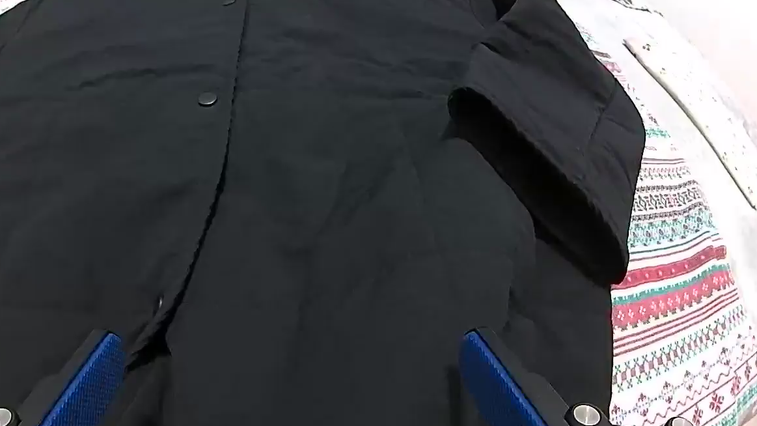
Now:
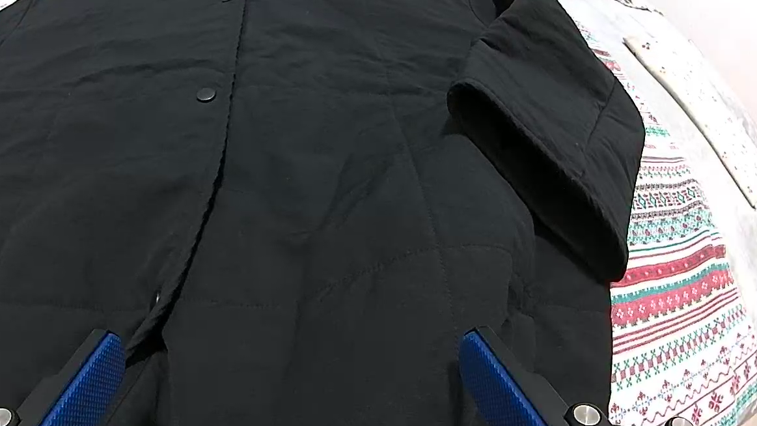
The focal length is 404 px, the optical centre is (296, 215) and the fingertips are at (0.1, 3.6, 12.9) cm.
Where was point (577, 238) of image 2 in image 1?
[577, 241]
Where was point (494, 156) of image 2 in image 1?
[495, 160]
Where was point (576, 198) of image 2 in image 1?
[577, 202]
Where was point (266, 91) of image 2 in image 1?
[268, 95]
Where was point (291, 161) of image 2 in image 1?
[292, 165]
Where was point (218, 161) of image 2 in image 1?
[220, 165]
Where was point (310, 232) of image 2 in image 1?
[312, 237]
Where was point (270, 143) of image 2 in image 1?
[272, 147]
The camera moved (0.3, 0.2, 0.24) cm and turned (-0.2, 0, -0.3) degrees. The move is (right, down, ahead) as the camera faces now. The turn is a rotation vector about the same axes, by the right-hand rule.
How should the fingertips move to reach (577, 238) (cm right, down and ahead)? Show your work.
Match in image 1: (577, 241)
Lens distortion: too large to triangulate
Depth ~ 20.2 cm
Right of the camera ~ 17.0 cm
Down from the camera ~ 1.4 cm
From the fingertips = (right, down, depth) - fingertips = (17.0, 1.4, 20.2) - (0.1, 3.6, 12.9) = (16.9, -2.2, 7.3) cm
Between the fingers? no
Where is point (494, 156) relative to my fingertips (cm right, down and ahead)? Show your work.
Match in image 1: (495, 160)
Lens distortion: too large to triangulate
Depth ~ 21.9 cm
Right of the camera ~ 11.8 cm
Down from the camera ~ -3.5 cm
From the fingertips = (right, down, depth) - fingertips = (11.8, -3.5, 21.9) - (0.1, 3.6, 12.9) = (11.7, -7.1, 9.0) cm
Between the fingers? no
